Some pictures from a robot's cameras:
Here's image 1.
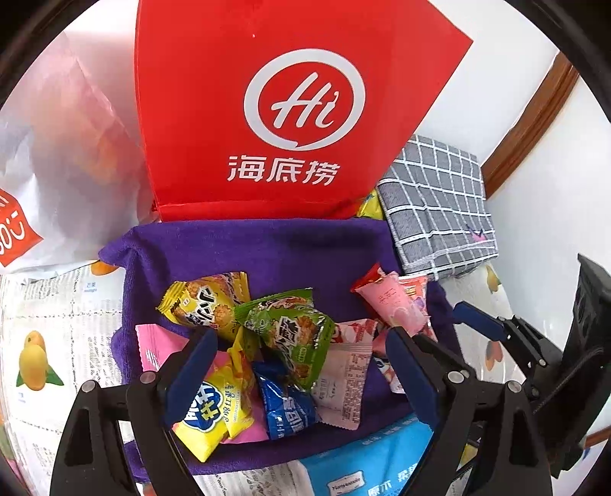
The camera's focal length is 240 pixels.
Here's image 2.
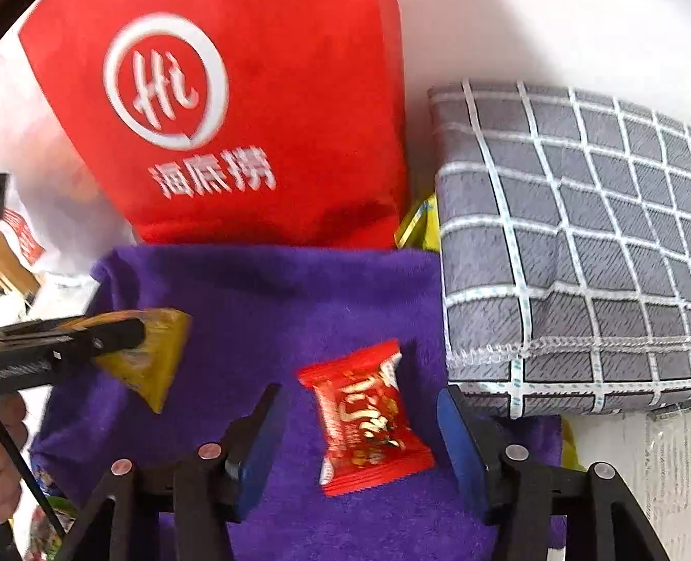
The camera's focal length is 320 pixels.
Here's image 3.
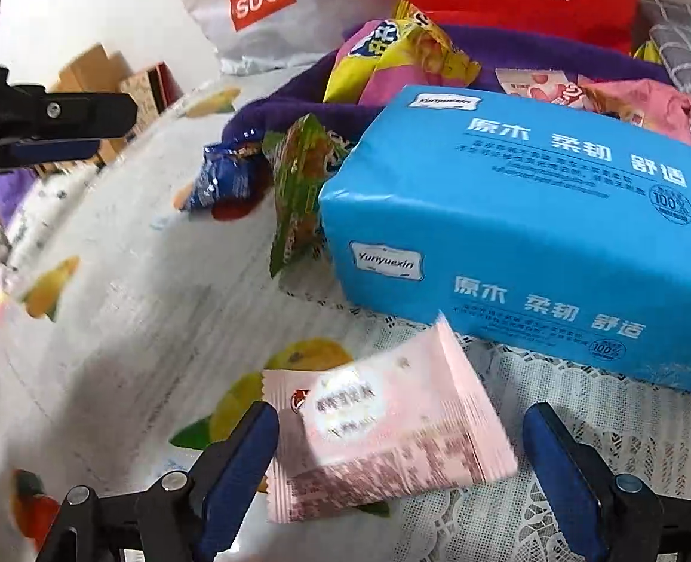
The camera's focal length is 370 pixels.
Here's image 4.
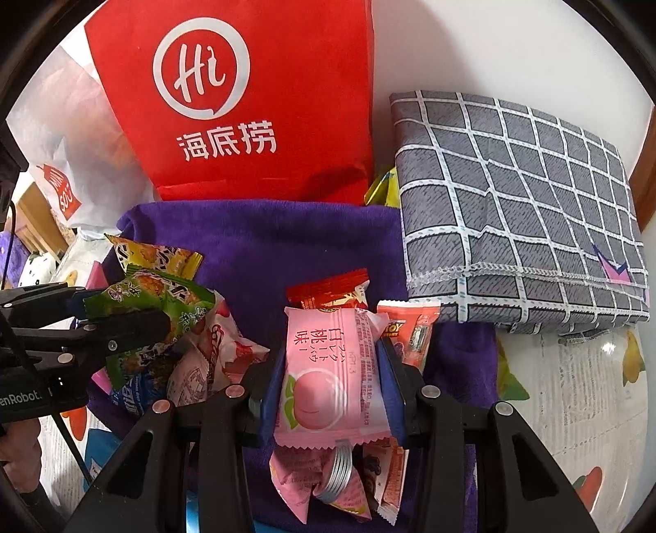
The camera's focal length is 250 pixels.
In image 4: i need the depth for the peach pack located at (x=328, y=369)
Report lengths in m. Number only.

0.10

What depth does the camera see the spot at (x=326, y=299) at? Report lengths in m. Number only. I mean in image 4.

0.16

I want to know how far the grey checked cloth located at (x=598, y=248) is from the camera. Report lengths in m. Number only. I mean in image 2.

0.13

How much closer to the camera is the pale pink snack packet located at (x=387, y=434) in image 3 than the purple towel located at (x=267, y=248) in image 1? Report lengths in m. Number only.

0.14

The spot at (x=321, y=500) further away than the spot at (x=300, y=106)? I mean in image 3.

no

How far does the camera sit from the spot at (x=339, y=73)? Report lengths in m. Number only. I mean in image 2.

0.11

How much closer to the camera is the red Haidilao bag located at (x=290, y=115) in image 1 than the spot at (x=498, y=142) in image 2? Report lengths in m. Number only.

0.04

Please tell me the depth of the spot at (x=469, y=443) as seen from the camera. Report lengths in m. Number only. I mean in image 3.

0.09

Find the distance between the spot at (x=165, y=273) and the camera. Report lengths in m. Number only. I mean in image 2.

0.23

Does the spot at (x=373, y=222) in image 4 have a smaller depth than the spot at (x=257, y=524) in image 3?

no

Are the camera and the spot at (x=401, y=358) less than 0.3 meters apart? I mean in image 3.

yes

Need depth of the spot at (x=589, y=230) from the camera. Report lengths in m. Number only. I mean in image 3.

0.08

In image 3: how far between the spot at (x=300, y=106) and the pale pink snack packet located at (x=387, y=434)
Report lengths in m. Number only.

0.19

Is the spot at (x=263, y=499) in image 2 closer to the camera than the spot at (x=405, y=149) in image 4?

yes

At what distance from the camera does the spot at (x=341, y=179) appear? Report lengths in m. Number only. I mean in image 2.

0.16

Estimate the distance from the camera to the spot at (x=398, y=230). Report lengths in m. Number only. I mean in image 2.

0.19

